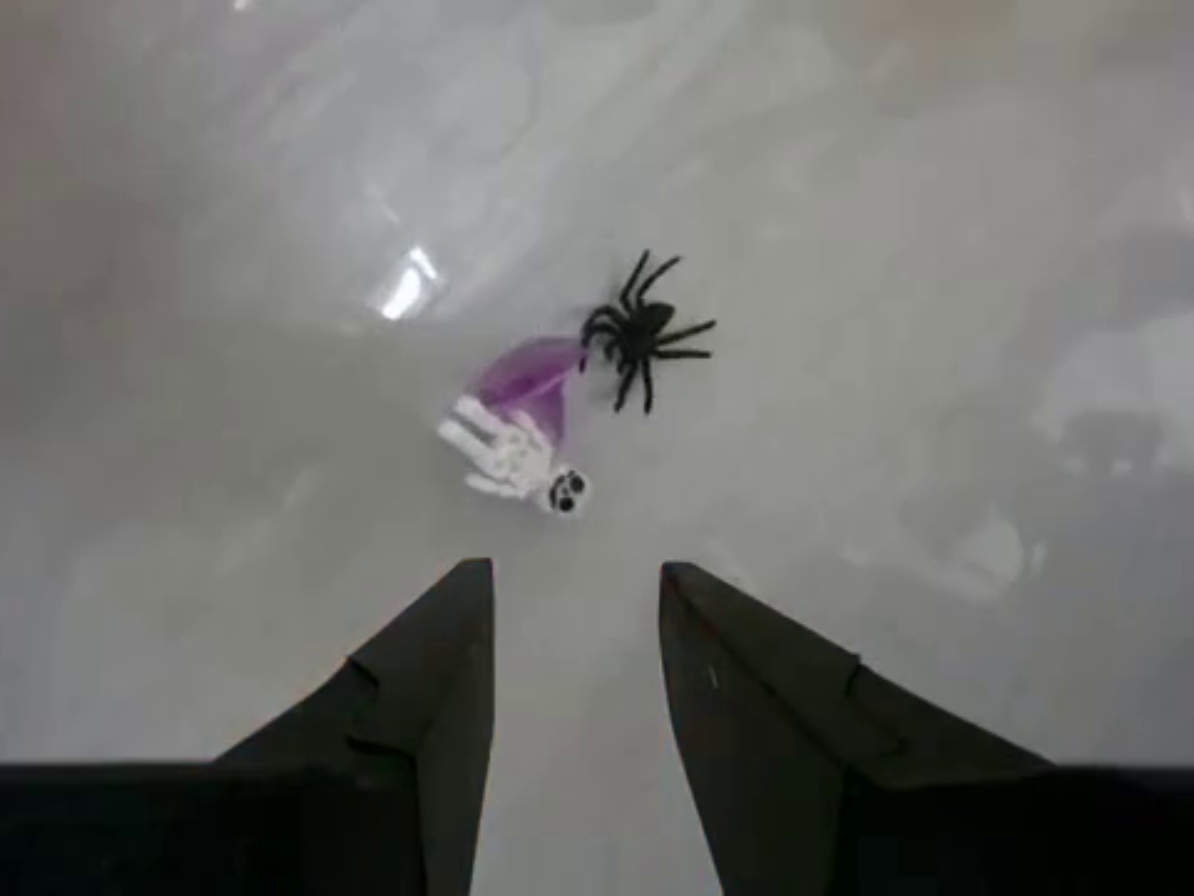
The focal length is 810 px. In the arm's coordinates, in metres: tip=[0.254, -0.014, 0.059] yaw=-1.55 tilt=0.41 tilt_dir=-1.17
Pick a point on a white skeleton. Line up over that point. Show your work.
White skeleton: at (513, 454)
Where the gripper would land: (440, 492)
Offset right in the image ~ 0.016 m
Offset up in the image ~ 0.007 m
Image right, in the arm's axes = (cos(yaw), sin(yaw)) = (cos(-1.55), sin(-1.55)) = (0.021, -1.000)
Image up, in the arm's axes = (-sin(yaw), cos(yaw)) = (1.000, 0.021)
Move = offset right * image right + offset up * image up = 0.016 * (0.021, -1.000) + 0.007 * (1.000, 0.021) = (0.007, -0.016) m
Target = tip + move = (0.254, -0.014) + (0.007, -0.016) = (0.261, -0.030) m
Length of the move = sqrt(0.007**2 + (-0.016)**2) = 0.017 m
Lined up to begin with (within 0.02 m)? 0.017 < 0.02, so yes
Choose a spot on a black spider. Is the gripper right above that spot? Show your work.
Black spider: at (643, 329)
Where the gripper would land: (440, 492)
Offset right in the image ~ 0.046 m
Offset up in the image ~ 0.032 m
Image right, in the arm's axes = (cos(yaw), sin(yaw)) = (cos(-1.55), sin(-1.55)) = (0.021, -1.000)
Image up, in the arm's axes = (-sin(yaw), cos(yaw)) = (1.000, 0.021)
Move = offset right * image right + offset up * image up = 0.046 * (0.021, -1.000) + 0.032 * (1.000, 0.021) = (0.033, -0.045) m
Target = tip + move = (0.254, -0.014) + (0.033, -0.045) = (0.287, -0.059) m
Length of the move = sqrt(0.033**2 + (-0.045)**2) = 0.056 m
Lined up (within 0.02 m)? 0.056 >= 0.02, so no
